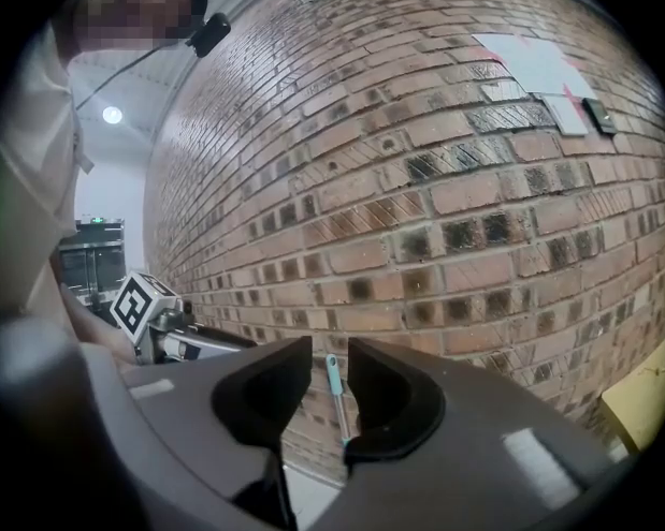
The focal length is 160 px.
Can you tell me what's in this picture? A gripper's dark jaws reach toward a thin tool with a light blue end in front of a brick-patterned surface, with white papers at the upper right and a person in pale clothing at the left.
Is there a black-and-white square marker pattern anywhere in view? Yes, there is one on a white block at the left.
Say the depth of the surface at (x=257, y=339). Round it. 47 cm
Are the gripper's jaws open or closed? The jaws are open, with a gap between them.
